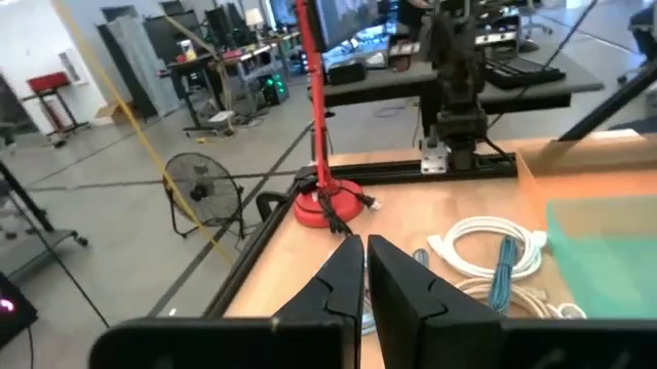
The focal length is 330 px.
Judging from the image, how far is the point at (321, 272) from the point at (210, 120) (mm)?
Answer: 4828 mm.
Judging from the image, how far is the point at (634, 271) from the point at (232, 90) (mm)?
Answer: 4909 mm.
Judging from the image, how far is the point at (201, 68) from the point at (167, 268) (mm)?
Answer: 2901 mm.
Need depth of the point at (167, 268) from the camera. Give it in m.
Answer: 2.083 m.
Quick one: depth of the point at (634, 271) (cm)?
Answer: 41.2 cm.
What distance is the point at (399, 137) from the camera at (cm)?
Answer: 296.6 cm.
